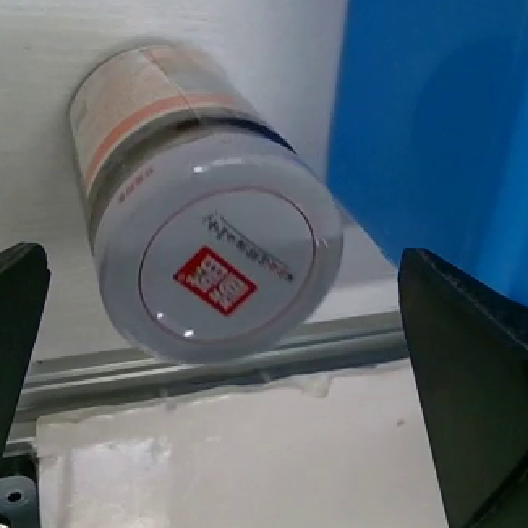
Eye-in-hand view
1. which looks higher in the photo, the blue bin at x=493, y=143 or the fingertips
In the photo, the blue bin at x=493, y=143 appears higher than the fingertips.
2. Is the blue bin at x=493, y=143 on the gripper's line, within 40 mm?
No.
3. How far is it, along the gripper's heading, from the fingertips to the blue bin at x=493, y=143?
2.4 cm along the approach axis.
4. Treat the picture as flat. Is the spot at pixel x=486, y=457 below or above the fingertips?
The spot at pixel x=486, y=457 appears below the fingertips in the picture.
